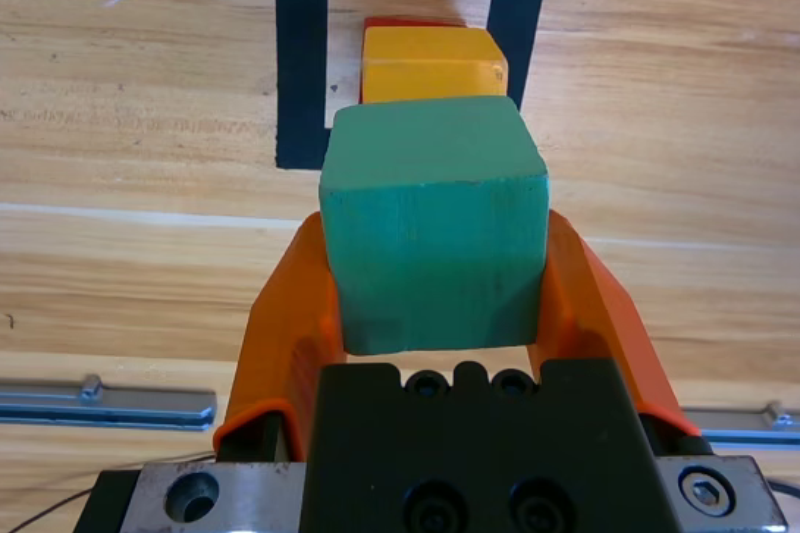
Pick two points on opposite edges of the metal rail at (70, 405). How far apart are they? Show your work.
True span ≈ 2.1 cm
Edges: (70, 424), (72, 383)
Span in the image = √((72 − 70)² + (424 − 383)²) = 41 px
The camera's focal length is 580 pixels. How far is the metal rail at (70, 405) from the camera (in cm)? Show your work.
Depth = focal length × true span ÷ span in the image = 580 × 2.1 ÷ 41 = 29.7 cm
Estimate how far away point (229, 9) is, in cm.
22.1
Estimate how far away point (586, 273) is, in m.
0.11
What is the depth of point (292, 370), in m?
0.09
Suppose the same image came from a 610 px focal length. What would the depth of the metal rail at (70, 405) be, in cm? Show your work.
Depth = focal length × true span ÷ span in the image = 610 × 2.1 ÷ 41 = 31.2 cm
